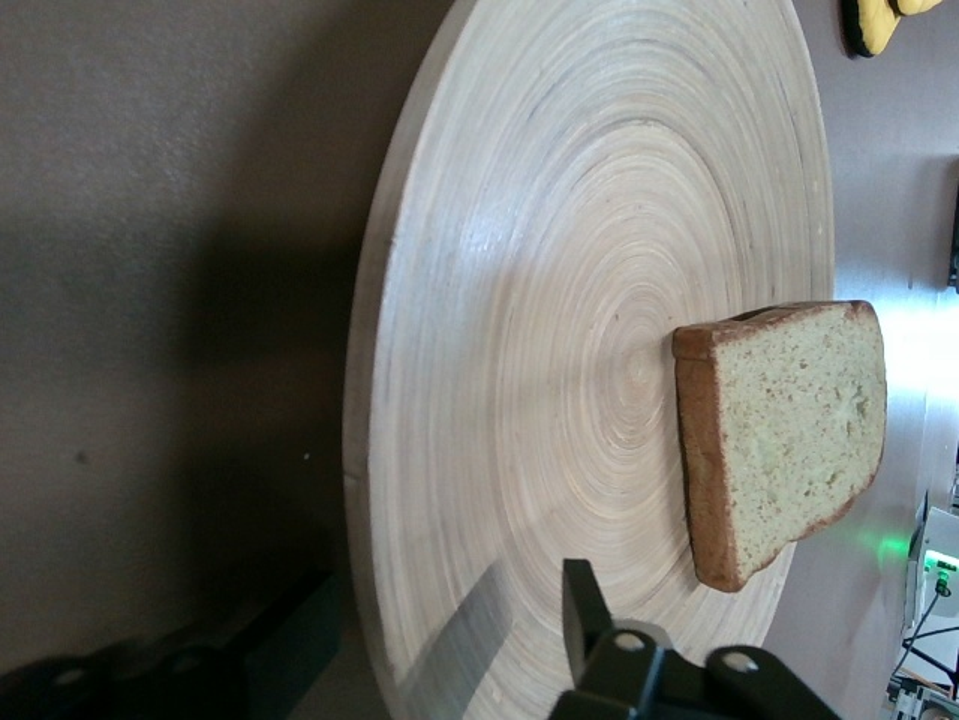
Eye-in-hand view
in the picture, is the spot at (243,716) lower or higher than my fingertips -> lower
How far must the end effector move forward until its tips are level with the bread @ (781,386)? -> around 3.8 inches
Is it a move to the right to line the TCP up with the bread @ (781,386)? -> yes
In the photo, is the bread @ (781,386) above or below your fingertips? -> above
